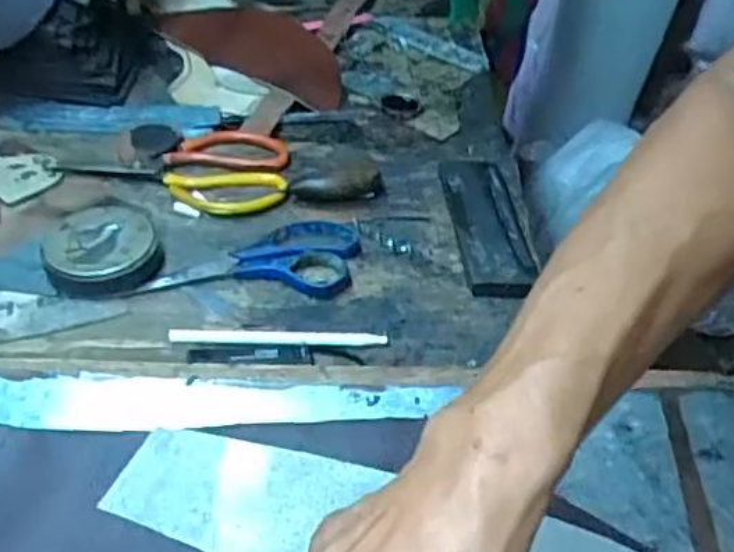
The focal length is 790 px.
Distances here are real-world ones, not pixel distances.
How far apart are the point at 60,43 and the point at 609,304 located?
1.913ft

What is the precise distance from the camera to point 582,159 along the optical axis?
3.599ft

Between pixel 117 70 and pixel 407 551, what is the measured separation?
59.4 cm

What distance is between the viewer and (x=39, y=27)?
2.278 ft

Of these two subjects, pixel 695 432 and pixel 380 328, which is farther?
pixel 380 328

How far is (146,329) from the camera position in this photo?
537 mm

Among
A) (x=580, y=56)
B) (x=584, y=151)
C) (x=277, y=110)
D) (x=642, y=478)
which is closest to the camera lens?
(x=642, y=478)

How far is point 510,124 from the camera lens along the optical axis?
1833mm

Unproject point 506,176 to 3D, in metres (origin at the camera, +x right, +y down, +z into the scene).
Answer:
(0.120, -0.086, 0.676)

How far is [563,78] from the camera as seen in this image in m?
1.774

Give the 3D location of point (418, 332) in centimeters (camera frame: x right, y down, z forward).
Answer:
(3.6, 3.9, 54.4)

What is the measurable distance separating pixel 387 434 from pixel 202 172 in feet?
0.998

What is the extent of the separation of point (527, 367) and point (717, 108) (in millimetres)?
154

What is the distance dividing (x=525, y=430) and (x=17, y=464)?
292mm

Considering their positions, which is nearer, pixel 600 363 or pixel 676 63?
pixel 600 363

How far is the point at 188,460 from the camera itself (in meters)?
0.435

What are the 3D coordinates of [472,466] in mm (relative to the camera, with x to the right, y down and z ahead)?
(38, 69, 285)

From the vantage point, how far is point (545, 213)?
110.1 cm

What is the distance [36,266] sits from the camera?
1.846ft

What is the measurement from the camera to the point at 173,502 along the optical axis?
1.379 feet

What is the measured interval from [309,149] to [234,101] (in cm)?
11.8

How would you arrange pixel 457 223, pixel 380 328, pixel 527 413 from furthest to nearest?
1. pixel 457 223
2. pixel 380 328
3. pixel 527 413

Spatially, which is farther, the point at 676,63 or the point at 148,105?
the point at 676,63
